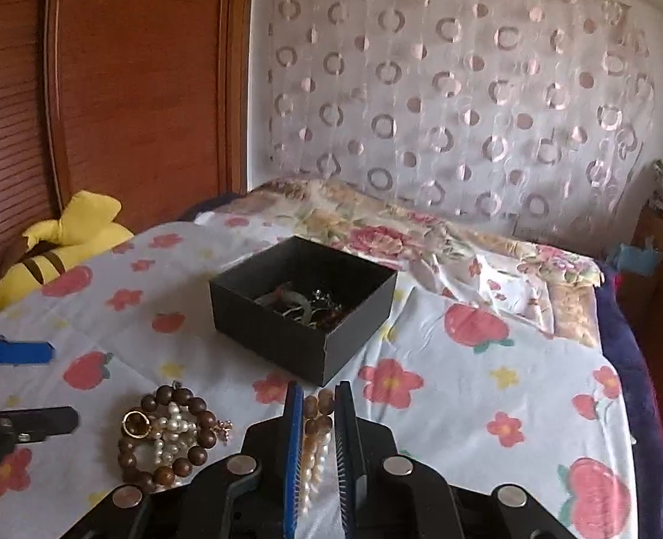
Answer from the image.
Operator: Let me know how far beyond point (260, 393) point (621, 353) sits along the viewing direction. Report lengths in inches. Number only.
Robot: 18.8
Operator: How far would I have to move to get from point (260, 393) to point (115, 125) in a straight line, in inches? Number only.
Robot: 37.7
Operator: Need depth of point (317, 244) from the camera. Report lengths in inches. Number only.
Robot: 15.5
